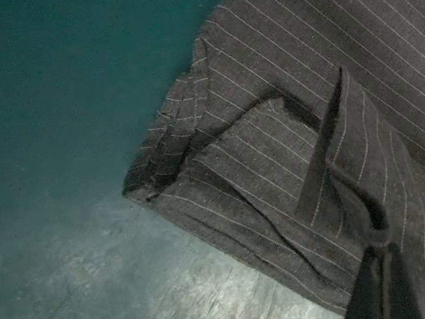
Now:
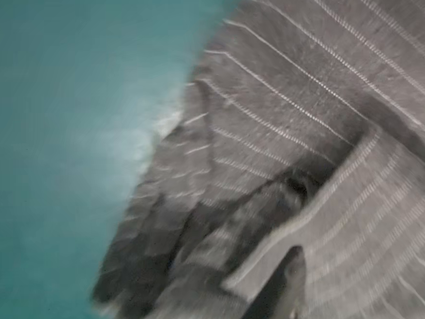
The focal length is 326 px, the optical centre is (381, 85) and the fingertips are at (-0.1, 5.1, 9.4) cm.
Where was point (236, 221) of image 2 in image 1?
[224, 139]
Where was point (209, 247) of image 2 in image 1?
[206, 152]
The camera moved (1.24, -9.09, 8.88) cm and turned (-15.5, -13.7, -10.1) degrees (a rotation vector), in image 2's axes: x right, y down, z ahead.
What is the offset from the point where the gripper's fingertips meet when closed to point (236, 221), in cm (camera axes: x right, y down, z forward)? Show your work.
Match in image 1: (224, 139)
Lens distortion: small
Without the rotation = (224, 139) rotated by (15.5, 13.7, 10.1) degrees = (313, 30)
Parallax in y = 30 − 221 = -191 px
Pixels from centre = 30 − 85 = -55 px
Depth = (focal length × move down − pixels from centre × move ahead) / parallax = (326 × (-9.09) − (-55) × 8.88) / (-191) = (-2963.34 − (-488.4)) / (-191) = -2474.94 / (-191) = 13.0 cm
Right of the camera ≈ -5.7 cm
Down from the camera ≈ 5.0 cm
From the fingertips = (right, down, depth) − fingertips = (-5.7, 5.0, 13.0) − (-0.1, 5.1, 9.4) = (-5.6, -0.1, 3.6) cm
If I closed now, would that point be between the fingertips? no
